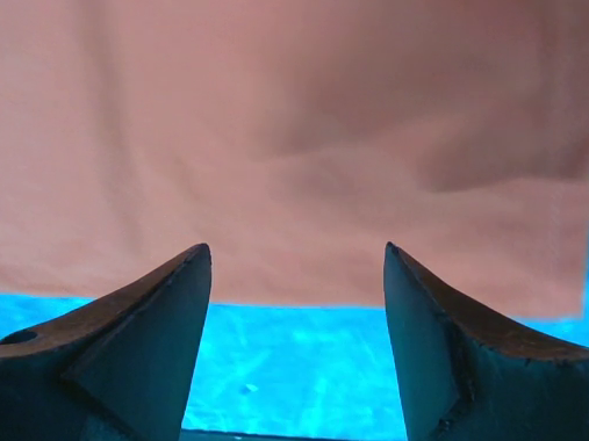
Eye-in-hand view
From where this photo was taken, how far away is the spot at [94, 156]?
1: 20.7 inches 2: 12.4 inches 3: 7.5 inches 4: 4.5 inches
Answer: 3
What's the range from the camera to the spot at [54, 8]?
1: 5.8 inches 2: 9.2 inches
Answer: 1
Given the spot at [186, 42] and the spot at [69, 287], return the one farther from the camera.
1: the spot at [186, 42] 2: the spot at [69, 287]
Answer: 2
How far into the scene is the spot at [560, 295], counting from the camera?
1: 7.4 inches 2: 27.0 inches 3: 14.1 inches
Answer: 1
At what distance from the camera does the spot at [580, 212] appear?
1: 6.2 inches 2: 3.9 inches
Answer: 1
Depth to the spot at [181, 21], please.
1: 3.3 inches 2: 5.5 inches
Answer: 2
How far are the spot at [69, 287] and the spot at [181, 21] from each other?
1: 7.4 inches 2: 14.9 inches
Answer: 1
